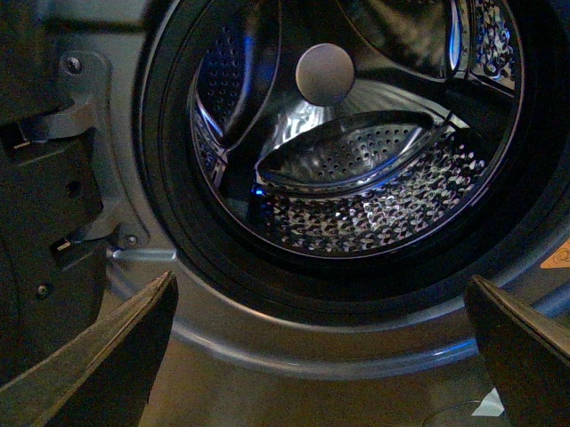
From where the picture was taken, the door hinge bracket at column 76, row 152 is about 23.1 centimetres away.
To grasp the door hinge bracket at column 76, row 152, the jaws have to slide left.
